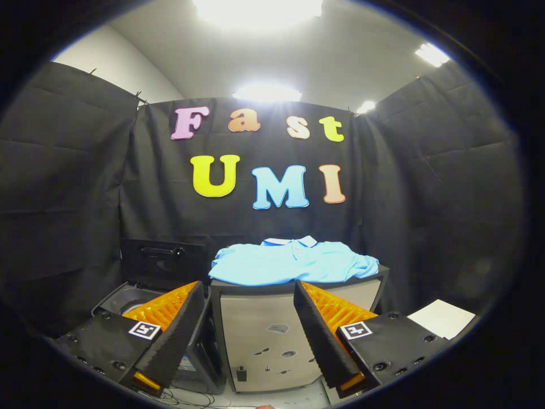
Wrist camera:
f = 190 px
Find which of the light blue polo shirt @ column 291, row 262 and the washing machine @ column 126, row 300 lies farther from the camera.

The washing machine, I'd say.

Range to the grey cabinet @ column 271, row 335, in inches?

It's about 12.4 in away.

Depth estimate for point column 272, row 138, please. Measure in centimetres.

Close to 120.8 cm.

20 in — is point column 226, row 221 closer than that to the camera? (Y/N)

N.

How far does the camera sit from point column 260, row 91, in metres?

Its depth is about 2.286 m.

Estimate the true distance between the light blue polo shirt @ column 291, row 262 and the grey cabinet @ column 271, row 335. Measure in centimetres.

That's roughly 20.5 cm.

